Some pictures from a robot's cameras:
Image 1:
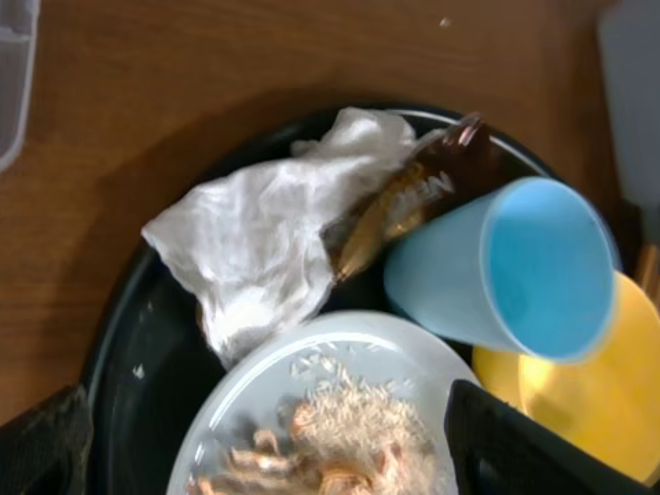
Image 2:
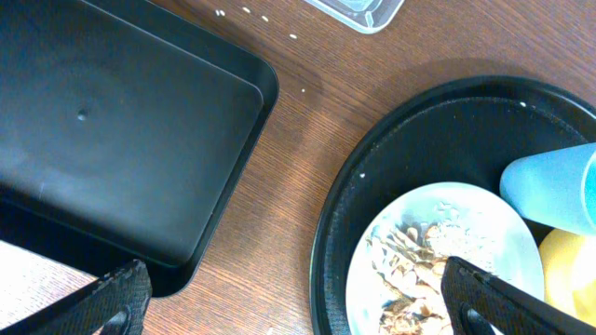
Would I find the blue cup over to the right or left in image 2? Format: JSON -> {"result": "right"}
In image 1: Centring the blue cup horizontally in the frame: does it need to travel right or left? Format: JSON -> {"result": "left"}
